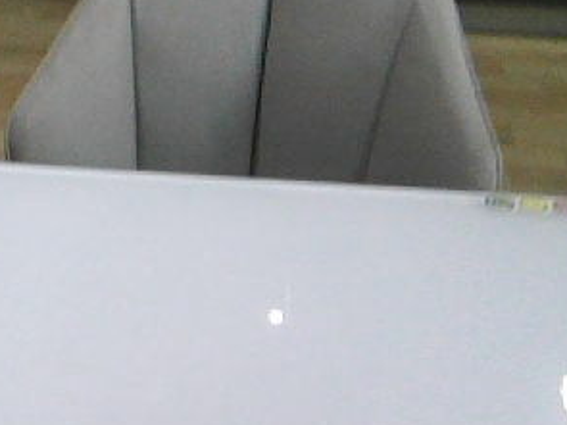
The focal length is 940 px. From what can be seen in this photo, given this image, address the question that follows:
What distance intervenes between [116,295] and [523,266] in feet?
1.05

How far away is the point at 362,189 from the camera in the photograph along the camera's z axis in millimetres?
856

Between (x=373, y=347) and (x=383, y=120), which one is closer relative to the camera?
(x=373, y=347)

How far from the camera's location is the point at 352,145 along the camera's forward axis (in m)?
0.98

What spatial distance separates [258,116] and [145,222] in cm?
26.7

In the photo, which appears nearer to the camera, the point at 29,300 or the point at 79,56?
the point at 29,300

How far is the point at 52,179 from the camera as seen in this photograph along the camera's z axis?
0.82m

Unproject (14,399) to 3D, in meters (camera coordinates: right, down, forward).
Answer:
(-0.169, 0.118, 0.579)

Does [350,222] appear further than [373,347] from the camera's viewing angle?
Yes

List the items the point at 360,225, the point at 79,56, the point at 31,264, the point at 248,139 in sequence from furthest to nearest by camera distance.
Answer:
the point at 248,139 → the point at 79,56 → the point at 360,225 → the point at 31,264

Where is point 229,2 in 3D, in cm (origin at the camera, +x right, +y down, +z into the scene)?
(-5.5, -21.2, 97.3)

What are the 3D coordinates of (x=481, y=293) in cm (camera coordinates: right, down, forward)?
(14.6, 6.1, 73.5)

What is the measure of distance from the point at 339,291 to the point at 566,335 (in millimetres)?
158

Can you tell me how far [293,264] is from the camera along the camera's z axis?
29.29 inches

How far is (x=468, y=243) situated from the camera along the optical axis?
0.79 meters

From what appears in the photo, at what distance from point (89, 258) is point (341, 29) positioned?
0.38 m

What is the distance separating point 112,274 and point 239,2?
0.38 meters

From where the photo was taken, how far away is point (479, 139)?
0.91 metres

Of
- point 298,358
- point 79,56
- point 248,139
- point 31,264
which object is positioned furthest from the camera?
point 248,139

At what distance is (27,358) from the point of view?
614 mm

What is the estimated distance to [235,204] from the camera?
81.4cm

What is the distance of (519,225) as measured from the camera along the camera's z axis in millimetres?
824
